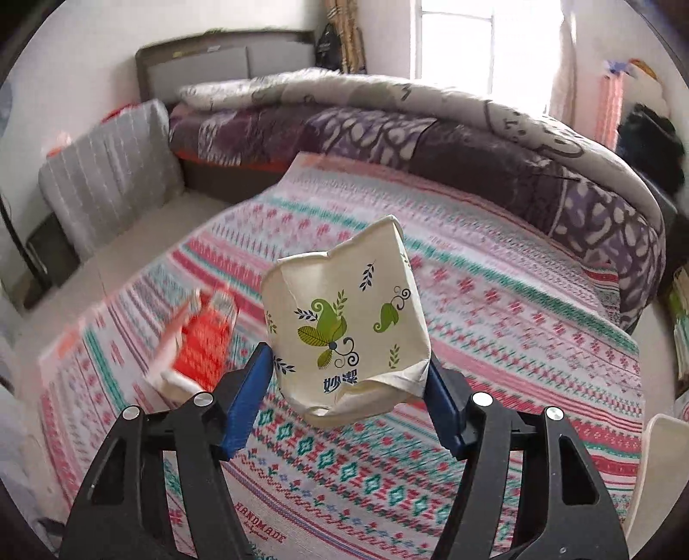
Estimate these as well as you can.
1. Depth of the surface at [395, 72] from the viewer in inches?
Roughly 76.1 inches from the viewpoint.
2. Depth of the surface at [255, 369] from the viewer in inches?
Roughly 3.8 inches from the viewpoint.
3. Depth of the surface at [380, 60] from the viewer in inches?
Roughly 75.1 inches from the viewpoint.
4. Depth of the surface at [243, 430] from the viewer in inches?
Roughly 3.0 inches from the viewpoint.
